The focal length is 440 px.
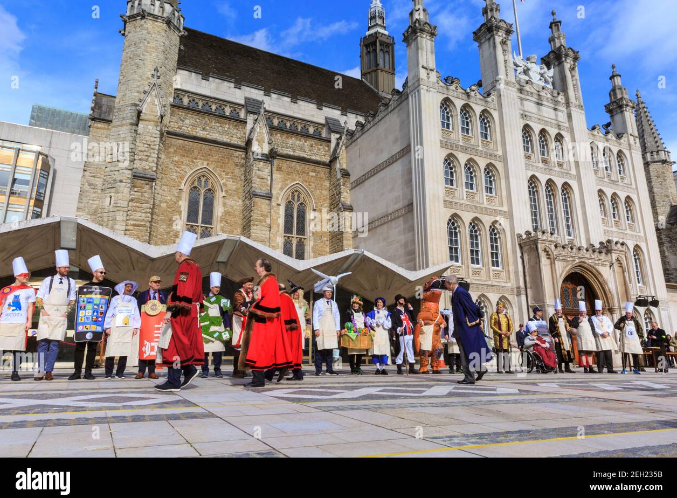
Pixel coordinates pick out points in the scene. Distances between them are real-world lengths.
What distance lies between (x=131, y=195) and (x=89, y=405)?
15.0 metres

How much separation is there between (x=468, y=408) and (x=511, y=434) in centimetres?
140

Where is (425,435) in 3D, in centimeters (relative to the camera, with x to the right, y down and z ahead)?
(58, 125, 292)

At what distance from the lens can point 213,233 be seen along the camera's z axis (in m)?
21.3

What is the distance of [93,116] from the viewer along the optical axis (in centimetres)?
2020

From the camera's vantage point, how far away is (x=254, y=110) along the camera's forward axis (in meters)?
24.3

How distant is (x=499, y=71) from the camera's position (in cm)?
2340

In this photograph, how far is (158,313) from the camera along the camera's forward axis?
8.47 metres

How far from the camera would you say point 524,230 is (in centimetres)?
2178

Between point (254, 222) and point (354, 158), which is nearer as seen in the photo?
point (254, 222)

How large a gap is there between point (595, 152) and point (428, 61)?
12563 mm

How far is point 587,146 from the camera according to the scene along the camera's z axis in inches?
997

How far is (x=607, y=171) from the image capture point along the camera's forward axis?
26.7 metres

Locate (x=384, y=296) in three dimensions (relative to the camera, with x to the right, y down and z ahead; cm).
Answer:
(182, 186, 1731)

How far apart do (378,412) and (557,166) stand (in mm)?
24476

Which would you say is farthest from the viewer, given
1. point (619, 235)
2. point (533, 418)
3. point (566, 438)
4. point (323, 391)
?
point (619, 235)

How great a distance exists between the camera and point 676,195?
34.1 metres

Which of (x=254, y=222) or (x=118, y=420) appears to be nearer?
(x=118, y=420)

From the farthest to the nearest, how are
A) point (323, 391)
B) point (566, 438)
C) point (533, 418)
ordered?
point (323, 391) → point (533, 418) → point (566, 438)

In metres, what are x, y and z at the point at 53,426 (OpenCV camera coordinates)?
(-2.05, 1.28, 3.16)

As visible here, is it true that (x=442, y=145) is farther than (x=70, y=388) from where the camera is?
Yes

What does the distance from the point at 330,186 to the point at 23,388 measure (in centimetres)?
1917
